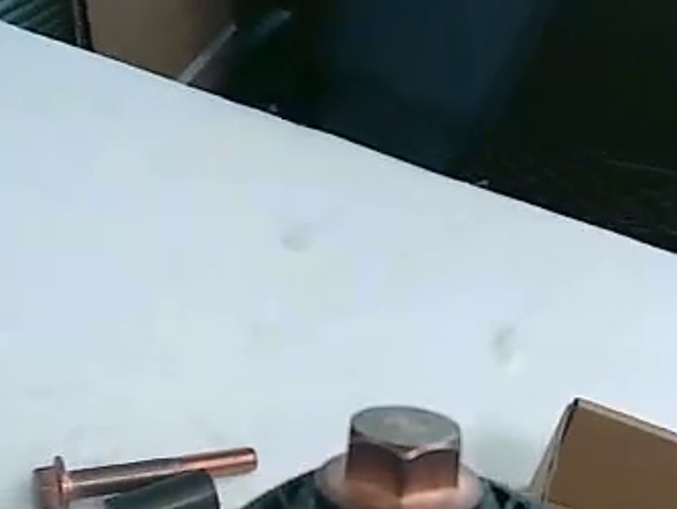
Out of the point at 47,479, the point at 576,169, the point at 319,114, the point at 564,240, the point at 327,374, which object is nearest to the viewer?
the point at 47,479

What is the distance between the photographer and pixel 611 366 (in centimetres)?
41.2

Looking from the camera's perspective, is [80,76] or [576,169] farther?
[576,169]

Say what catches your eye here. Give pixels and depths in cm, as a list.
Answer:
- dark chair (574,43): 61.3 cm
- copper bolt (406,449): 11.1 cm

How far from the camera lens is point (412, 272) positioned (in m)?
0.444

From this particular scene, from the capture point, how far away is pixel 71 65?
54.9 centimetres

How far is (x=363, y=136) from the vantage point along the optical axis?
565 mm

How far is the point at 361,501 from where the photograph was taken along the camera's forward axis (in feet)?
0.365

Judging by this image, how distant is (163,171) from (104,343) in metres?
0.130

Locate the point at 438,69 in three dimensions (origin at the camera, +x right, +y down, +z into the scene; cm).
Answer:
(5.8, -10.5, 53.5)

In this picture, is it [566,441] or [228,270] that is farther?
[228,270]

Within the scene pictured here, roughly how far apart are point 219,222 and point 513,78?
0.215 metres

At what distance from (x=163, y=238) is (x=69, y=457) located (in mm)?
134

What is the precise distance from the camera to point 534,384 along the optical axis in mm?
393

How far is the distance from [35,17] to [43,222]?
0.966m

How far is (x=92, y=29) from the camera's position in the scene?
1431 mm

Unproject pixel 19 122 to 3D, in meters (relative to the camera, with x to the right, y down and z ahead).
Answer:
(-0.160, -0.065, 0.493)

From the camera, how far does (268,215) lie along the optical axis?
462 mm
